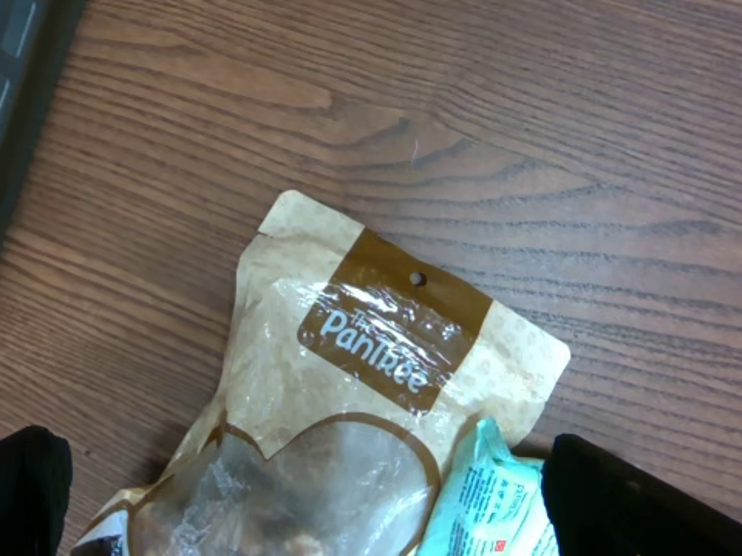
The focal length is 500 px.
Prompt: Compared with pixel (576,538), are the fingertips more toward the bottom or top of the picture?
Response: top

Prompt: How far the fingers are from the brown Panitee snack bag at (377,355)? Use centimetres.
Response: 13.4 centimeters

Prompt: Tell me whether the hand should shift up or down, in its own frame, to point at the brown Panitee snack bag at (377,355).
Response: down

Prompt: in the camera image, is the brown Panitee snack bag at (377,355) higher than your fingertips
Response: yes

